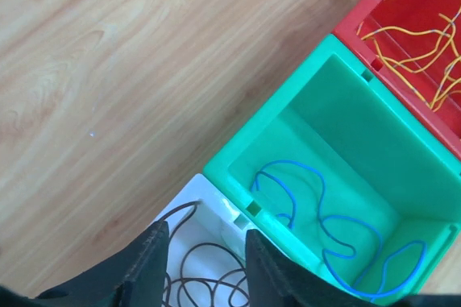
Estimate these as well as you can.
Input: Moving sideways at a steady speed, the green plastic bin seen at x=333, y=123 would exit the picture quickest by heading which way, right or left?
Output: Right.
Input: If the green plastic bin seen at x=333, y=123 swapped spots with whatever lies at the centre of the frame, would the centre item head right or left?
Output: Right.
